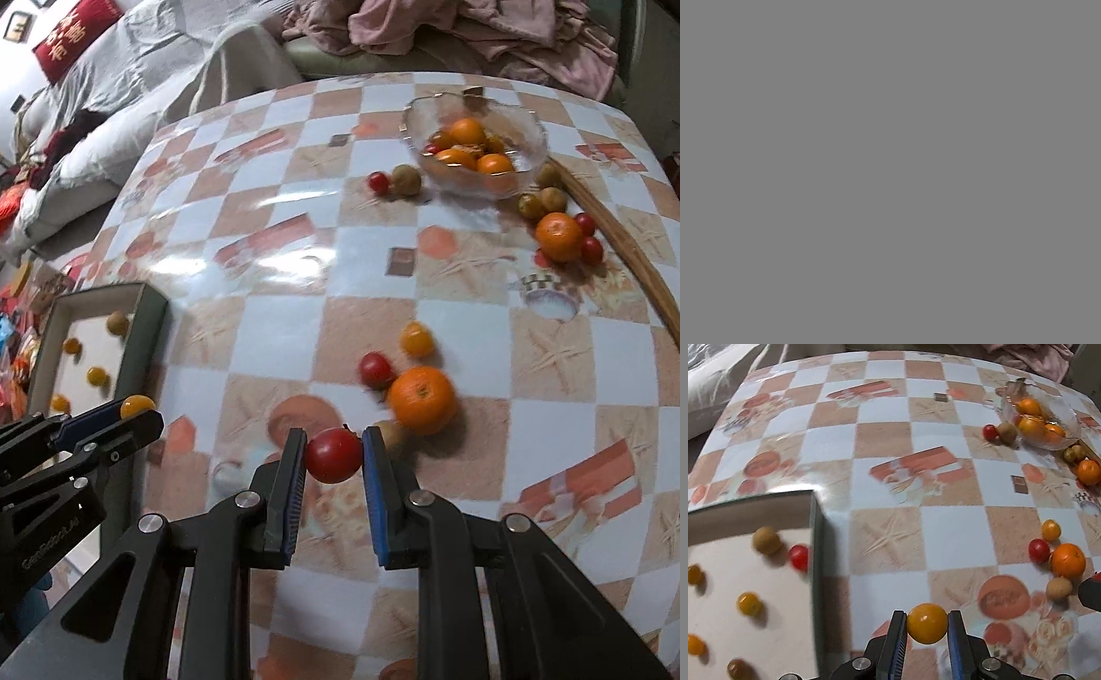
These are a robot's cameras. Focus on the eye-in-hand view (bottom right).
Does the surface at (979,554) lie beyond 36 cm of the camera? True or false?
false
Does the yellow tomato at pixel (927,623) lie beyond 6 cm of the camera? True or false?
true
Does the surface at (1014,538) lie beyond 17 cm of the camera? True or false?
true
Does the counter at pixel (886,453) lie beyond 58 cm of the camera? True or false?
false
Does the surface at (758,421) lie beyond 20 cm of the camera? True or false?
true
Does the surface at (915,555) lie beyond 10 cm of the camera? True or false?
true
